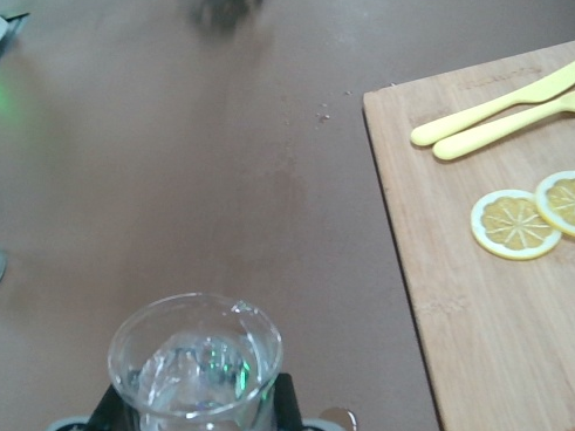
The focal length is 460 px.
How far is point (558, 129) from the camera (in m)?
0.36
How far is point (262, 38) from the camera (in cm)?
59.2
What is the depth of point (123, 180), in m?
0.52
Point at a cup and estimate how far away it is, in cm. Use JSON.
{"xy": [194, 360], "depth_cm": 16.5}
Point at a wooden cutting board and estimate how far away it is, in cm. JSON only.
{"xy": [512, 333], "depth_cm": 28.8}
